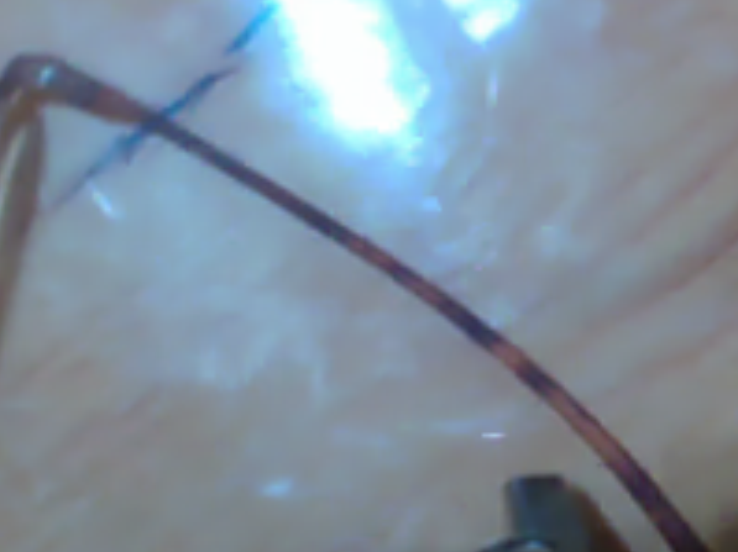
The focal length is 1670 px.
Q1. Could you estimate how far the point at (x=365, y=168) is from the camera?
A) 128 millimeters
B) 243 millimeters
C) 462 millimeters
D) 68 millimeters
A1. B

Q2. Say whether the point at (x=469, y=42) is located less than 400 millimeters from the camera that shot this.
A) Yes
B) No
A2. A

Q3. Estimate how far the point at (x=46, y=501) lies from the point at (x=265, y=201) in the physical scene.
A) 15 millimeters
B) 54 millimeters
C) 35 millimeters
D) 23 millimeters
A3. B

Q4. For this image, determine the depth of the point at (x=27, y=227).
A) 362 millimeters
B) 248 millimeters
A4. B

Q5. Can you tell how far the point at (x=328, y=439) is from the camera?
A) 450 millimeters
B) 244 millimeters
A5. B

Q6. From this vantage point, how far off is the point at (x=46, y=501)?
A) 127 millimeters
B) 247 millimeters
C) 481 millimeters
D) 938 millimeters
A6. B

